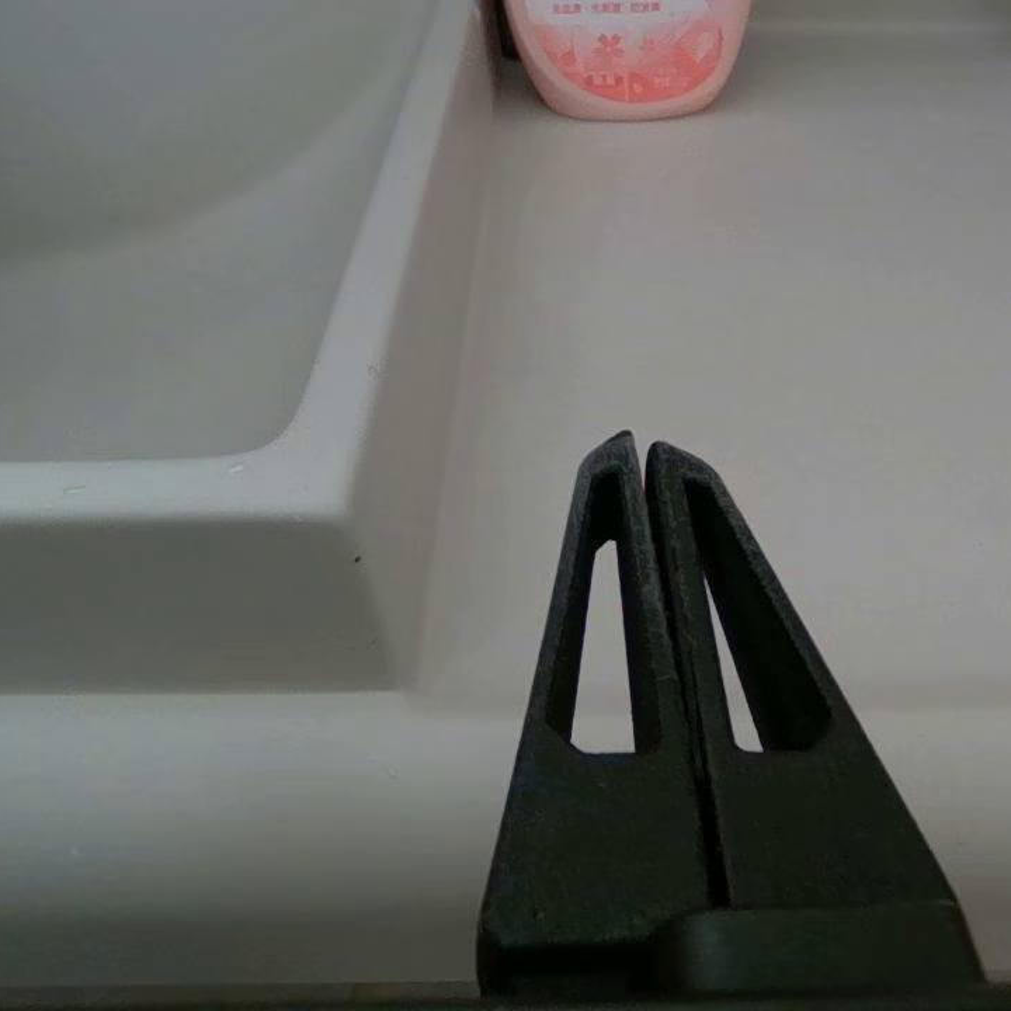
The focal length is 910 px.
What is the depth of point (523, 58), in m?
0.397
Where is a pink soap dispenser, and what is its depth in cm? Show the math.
Pixel: (626, 58)
Edge pixels: (523, 60), (733, 60)
Size in the image = 733 − 523 = 210 px
Actual size ≈ 9.2 cm
Depth = focal length × actual size / size in the image = 910 × 9.2 / 210 = 39.9 cm
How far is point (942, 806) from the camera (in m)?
0.181
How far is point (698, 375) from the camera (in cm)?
28.3
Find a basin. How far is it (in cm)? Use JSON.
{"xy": [146, 187], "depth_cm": 41.9}
